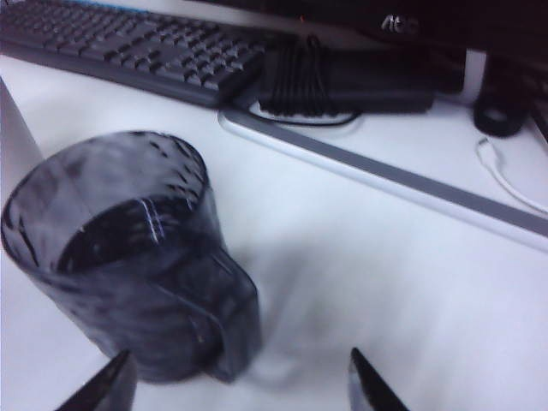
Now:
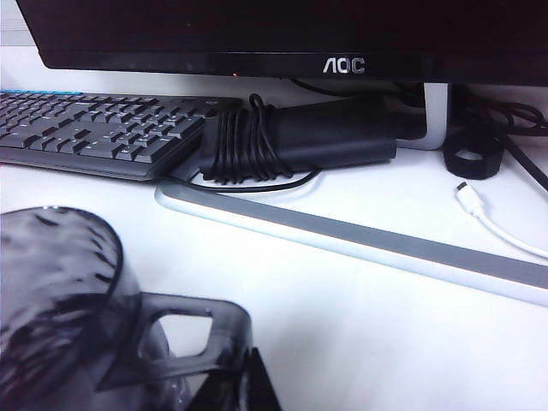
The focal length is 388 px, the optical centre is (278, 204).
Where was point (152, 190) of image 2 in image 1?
[216, 114]
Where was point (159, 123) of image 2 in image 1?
[223, 52]
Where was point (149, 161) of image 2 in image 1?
[216, 89]
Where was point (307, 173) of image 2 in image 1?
[350, 114]
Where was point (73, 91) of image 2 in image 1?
[139, 8]
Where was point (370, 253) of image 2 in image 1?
[395, 188]
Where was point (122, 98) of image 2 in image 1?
[187, 22]
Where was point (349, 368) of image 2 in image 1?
[366, 267]
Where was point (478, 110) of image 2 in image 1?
[513, 75]
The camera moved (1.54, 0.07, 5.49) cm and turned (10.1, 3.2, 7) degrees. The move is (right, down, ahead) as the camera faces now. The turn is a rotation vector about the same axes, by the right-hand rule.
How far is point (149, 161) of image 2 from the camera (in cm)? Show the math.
Match in image 1: (216, 89)
Lens distortion: small
Without the rotation = (216, 89) rotated by (-10.1, -3.2, -7) degrees = (187, 169)
Shift in x = 187 − 149 = 38 px
Pixels from centre = 187 − 278 = -91 px
Depth = (focal length × move right − pixels from centre × move ahead) ÷ shift = (388 × 1.54 − (-91) × 5.49) ÷ 38 = (597.52 − (-499.59)) ÷ 38 = 1097.11 ÷ 38 = 28.9 cm
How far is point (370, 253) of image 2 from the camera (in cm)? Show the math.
Match in image 1: (395, 188)
Lens distortion: small
Without the rotation = (395, 188) rotated by (-10.1, -3.2, -7) degrees = (374, 244)
Shift in y = 244 − 253 = -9 px, too small to triangulate
Estimated depth ≈ 21.9 cm
